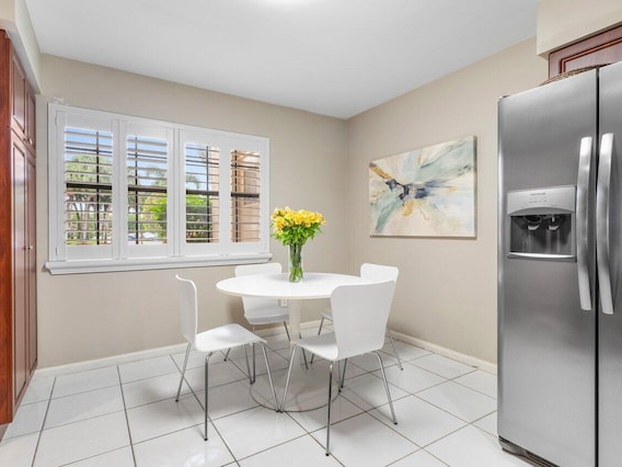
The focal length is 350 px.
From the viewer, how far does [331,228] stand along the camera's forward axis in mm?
4221

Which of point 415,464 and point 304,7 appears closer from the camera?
point 415,464

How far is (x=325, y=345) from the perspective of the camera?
206 centimetres

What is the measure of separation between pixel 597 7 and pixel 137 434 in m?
3.39

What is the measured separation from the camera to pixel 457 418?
2.13 meters

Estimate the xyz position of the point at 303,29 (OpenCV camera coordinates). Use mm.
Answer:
(-51, -1406, 2382)

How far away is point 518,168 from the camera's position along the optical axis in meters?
1.70

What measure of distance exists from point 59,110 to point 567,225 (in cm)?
345

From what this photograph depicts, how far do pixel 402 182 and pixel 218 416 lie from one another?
262 centimetres

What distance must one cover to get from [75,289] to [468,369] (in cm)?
326

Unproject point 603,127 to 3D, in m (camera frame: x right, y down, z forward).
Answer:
(1.19, -0.43, 1.45)

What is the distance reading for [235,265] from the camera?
11.6 ft

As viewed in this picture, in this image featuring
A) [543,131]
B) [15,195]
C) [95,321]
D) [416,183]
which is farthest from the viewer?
[416,183]

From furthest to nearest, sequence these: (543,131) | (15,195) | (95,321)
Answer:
(95,321), (15,195), (543,131)

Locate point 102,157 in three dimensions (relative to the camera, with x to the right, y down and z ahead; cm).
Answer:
(-174, -64, 284)

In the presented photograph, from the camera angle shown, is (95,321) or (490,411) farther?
(95,321)

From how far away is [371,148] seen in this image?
397 centimetres

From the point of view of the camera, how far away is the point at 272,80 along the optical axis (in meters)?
3.18

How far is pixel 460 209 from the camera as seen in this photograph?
299 cm

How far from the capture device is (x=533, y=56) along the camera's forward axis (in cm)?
253

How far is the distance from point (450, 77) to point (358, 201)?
159 cm

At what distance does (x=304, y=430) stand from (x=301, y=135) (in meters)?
3.03

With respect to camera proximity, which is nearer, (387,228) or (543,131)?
(543,131)
